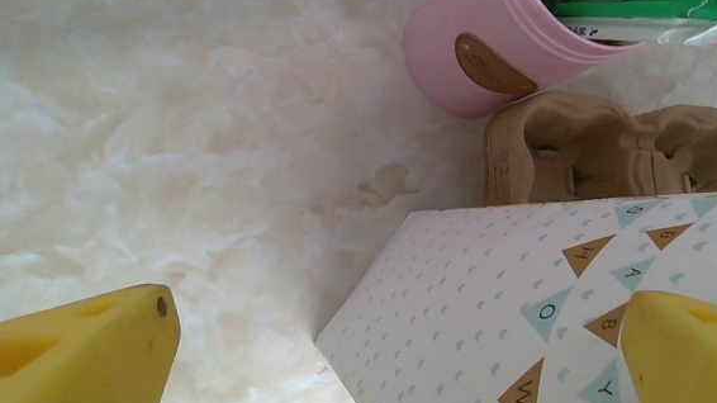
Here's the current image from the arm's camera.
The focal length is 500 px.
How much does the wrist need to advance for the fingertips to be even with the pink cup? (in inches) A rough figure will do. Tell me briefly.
8 in forward.

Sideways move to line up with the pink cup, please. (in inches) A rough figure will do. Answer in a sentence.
That's 2 in right.

